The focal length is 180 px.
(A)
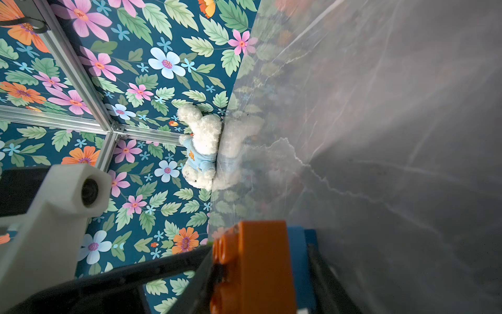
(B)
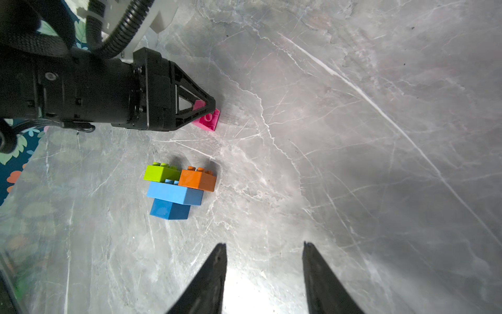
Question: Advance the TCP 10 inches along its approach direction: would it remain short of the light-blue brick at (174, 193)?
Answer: no

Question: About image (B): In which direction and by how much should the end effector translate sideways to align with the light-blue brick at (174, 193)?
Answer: left by 4.2 inches

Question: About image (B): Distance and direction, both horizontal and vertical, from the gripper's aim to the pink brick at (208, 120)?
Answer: left by 3.0 inches; up by 0.5 inches

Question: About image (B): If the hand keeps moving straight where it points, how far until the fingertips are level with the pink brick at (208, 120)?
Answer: 7.3 inches

